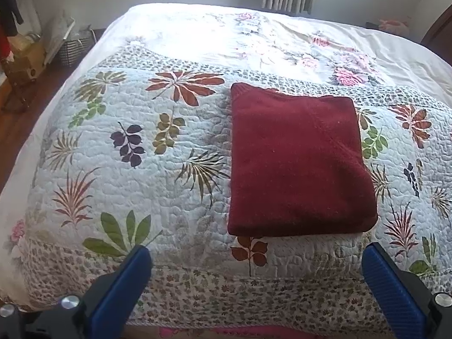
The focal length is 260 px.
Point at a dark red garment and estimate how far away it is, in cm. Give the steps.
Pixel: (299, 162)
Endpoints: (231, 160), (364, 163)
Apparent size = √((364 - 231)² + (163 - 160)²) = 133 px
Actual size ≈ 22.0 cm
Distance = focal length · actual size / apparent size = 260 · 22.0 / 133 = 43.0 cm
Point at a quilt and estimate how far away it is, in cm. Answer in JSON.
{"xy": [128, 153], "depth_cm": 43.7}
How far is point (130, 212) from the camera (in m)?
0.402
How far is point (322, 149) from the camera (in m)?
0.418
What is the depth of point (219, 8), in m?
1.262
